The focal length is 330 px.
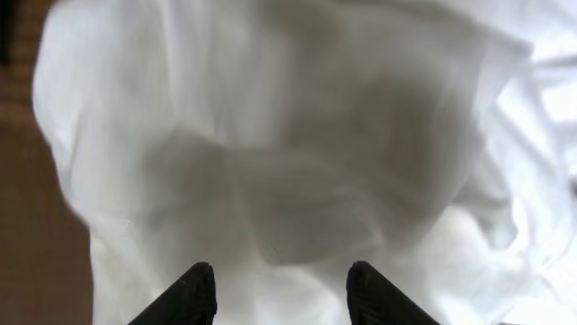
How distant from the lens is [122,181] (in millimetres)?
160

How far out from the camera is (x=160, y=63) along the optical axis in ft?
0.538

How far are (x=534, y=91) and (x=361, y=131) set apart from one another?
83mm

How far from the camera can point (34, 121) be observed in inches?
6.51

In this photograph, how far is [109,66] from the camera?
0.164m

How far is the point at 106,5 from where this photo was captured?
166 mm

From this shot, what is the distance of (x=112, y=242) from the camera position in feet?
0.519

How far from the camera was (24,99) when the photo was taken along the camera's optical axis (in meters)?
0.166

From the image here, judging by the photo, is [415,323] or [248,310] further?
[248,310]

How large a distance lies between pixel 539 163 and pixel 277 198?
0.398 ft

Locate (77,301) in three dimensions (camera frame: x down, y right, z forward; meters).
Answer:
(0.068, -0.103, 0.159)

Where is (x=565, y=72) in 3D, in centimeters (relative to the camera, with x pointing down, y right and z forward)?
(-4.2, 12.9, 15.6)

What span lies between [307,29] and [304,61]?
16 millimetres

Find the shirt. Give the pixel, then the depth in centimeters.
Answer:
(290, 139), 16.0 centimeters

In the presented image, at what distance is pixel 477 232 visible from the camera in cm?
15.2

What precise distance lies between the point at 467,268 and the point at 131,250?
0.513 feet
